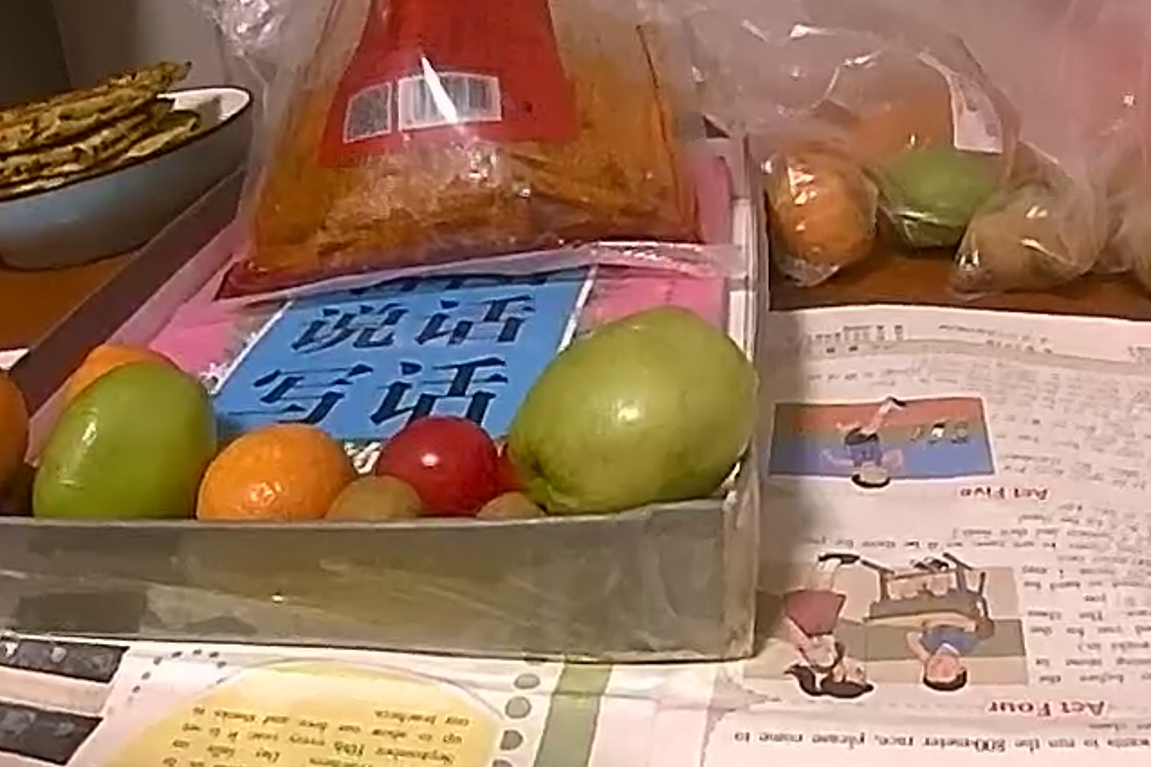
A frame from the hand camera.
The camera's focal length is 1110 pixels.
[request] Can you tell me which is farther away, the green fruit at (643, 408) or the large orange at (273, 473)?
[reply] large orange
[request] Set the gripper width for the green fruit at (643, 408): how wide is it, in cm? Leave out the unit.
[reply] 4.9
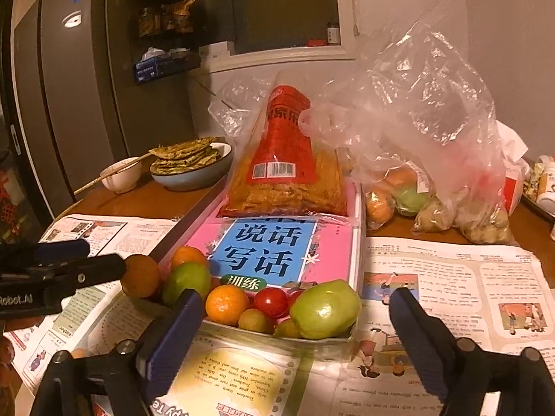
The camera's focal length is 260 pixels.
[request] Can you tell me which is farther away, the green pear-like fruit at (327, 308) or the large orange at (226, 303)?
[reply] large orange
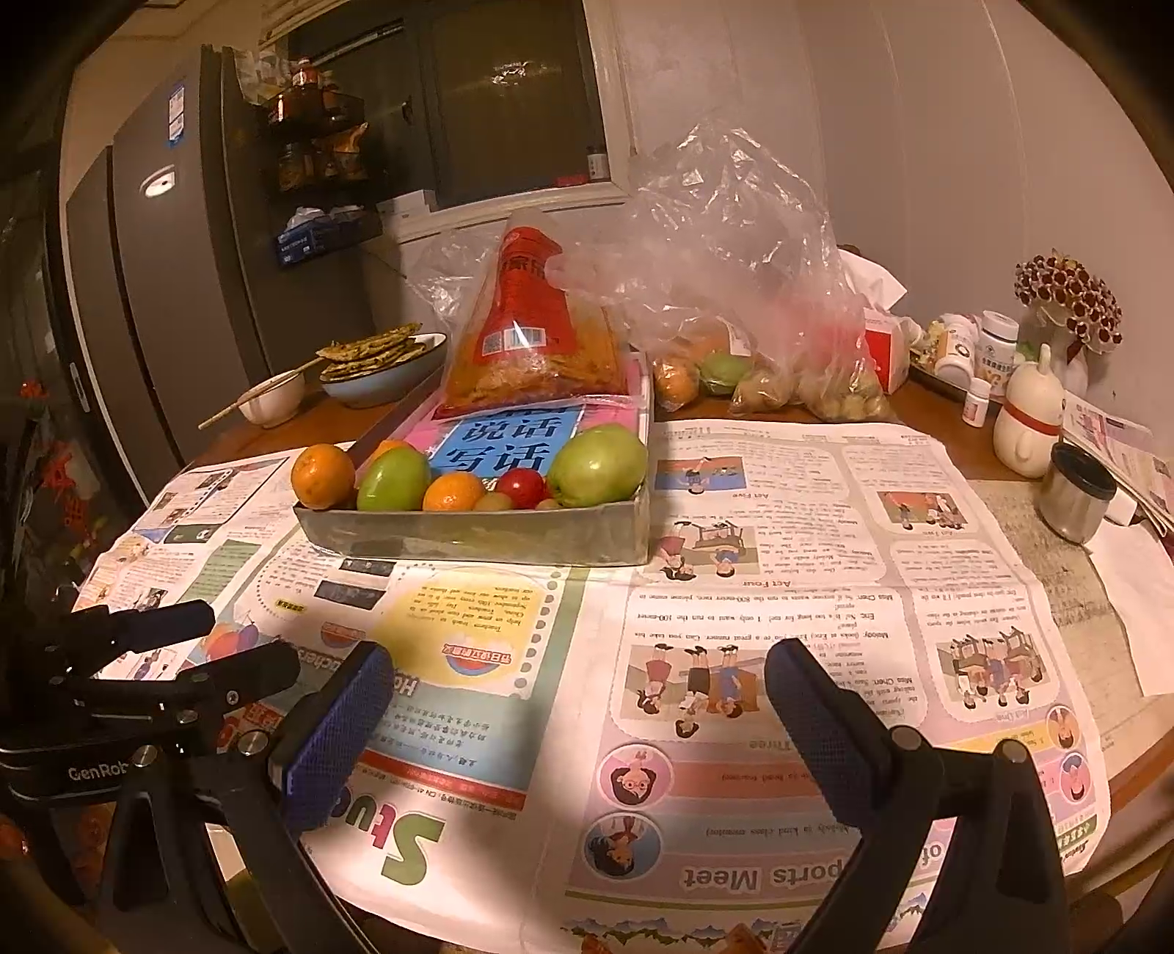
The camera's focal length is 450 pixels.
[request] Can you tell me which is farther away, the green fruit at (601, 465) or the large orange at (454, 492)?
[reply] large orange
